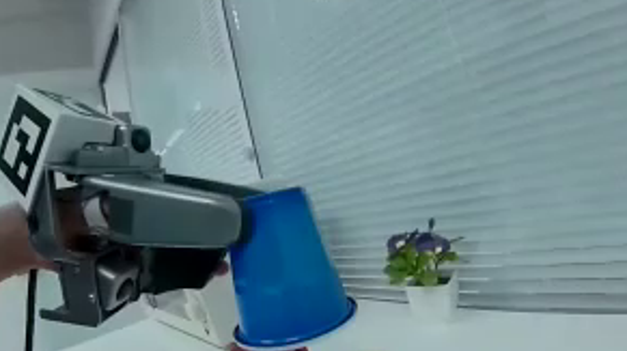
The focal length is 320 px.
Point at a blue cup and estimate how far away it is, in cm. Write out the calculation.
Location: (291, 298)
Opposite edges: (242, 203), (304, 340)
Size in pixels = √((304 - 242)² + (340 - 203)²) = 150 px
Physical size ≈ 7.4 cm
Distance = focal length · physical size / size in pixels = 320 · 7.4 / 150 = 15.8 cm
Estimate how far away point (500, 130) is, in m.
0.42
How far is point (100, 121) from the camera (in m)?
0.19
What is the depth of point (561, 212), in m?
0.37
